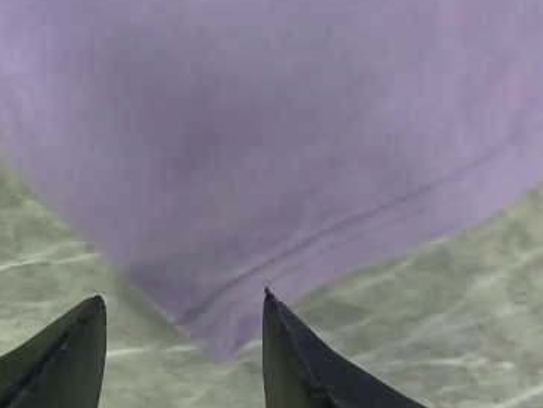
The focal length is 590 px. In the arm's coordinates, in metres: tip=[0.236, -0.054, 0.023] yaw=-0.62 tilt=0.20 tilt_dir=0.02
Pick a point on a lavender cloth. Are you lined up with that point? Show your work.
Lavender cloth: at (278, 84)
Going straight down, the gripper lands at: (173, 266)
Offset right in the picture ≈ 0.024 m
Offset up in the picture ≈ 0.053 m
Picture right, in the arm's axes = (cos(yaw), sin(yaw)) = (cos(-0.62), sin(-0.62)) = (0.814, -0.581)
Picture up, in the arm's axes = (-sin(yaw), cos(yaw)) = (0.581, 0.814)
Move = offset right × picture right + offset up × picture up = 0.024 × (0.814, -0.581) + 0.053 × (0.581, 0.814) = (0.050, 0.029) m
Goal = tip + move = (0.236, -0.054) + (0.050, 0.029) = (0.286, -0.025) m
Distance to move = √(0.050² + 0.029²) = 0.058 m
Lined up (within 0.02 m)? 0.058 ≥ 0.02, so no
